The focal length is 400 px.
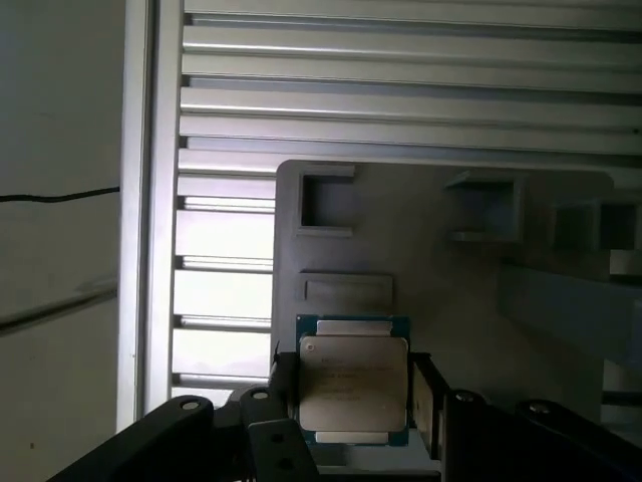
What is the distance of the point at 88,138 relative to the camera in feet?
3.629

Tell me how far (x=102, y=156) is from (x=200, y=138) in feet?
3.340

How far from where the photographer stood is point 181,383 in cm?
26.8

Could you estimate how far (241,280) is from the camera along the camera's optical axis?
26.4cm

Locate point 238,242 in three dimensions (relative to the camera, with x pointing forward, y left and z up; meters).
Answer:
(0.263, 0.055, 0.002)

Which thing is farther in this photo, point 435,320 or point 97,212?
point 97,212

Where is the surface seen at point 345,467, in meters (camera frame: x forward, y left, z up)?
(0.257, -0.015, -0.144)

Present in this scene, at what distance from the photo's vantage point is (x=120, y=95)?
109.8cm

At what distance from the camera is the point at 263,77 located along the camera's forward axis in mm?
258

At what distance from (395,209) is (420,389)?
0.138 m

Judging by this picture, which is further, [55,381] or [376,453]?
[55,381]

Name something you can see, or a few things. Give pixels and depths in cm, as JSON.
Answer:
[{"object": "cpu", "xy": [353, 386], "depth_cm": 15.2}]

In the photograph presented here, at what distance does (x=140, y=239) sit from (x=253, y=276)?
78 millimetres

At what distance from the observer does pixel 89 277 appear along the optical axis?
1113 millimetres

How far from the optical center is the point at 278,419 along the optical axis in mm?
105

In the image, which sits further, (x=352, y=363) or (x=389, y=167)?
(x=389, y=167)

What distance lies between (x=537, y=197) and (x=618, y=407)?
153 mm

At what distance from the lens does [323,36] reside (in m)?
0.256
